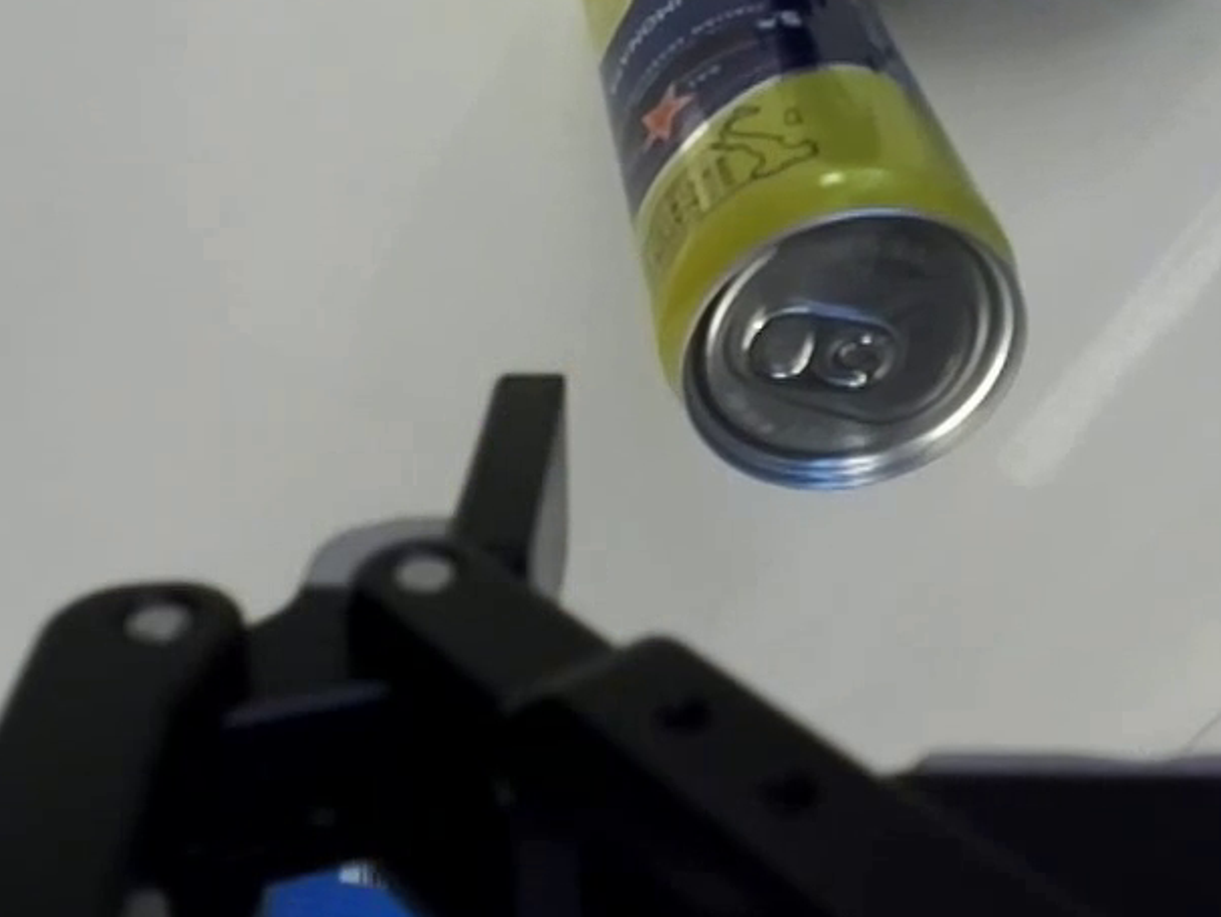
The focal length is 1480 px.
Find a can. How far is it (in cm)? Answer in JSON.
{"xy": [819, 232], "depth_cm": 21.4}
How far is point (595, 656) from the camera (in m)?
0.10
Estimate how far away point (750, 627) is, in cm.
48.6
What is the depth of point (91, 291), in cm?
37.0
